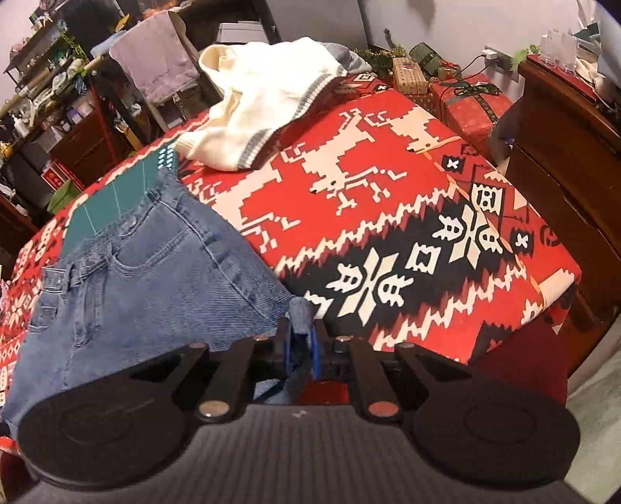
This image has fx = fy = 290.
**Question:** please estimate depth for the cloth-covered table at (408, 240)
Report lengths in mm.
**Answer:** 227 mm

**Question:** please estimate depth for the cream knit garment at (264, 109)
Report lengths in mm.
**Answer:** 347 mm

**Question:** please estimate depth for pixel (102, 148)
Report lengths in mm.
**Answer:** 1471 mm

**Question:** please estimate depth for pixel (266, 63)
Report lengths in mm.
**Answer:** 365 mm

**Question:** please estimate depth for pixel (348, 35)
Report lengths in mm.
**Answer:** 1321 mm

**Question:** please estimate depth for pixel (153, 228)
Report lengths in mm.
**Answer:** 318 mm

